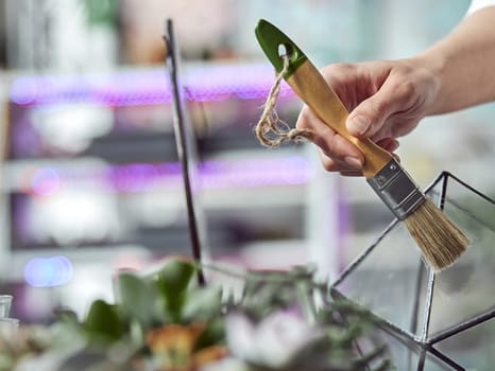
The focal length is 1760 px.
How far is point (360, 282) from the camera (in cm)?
130.0
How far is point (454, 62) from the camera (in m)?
1.620
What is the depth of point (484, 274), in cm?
135.7
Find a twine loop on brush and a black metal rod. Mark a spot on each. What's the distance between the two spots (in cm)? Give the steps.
Twine loop on brush: pixel (274, 121), depth ≈ 127.0 cm
Black metal rod: pixel (185, 145), depth ≈ 128.5 cm
Gap across the image ≈ 6.7 cm
Depth gap = 128.5 - 127.0 = 1.5 cm
Total distance = √(gap across the image² + depth gap²) = √(6.7² + 1.5²) = 6.9 cm
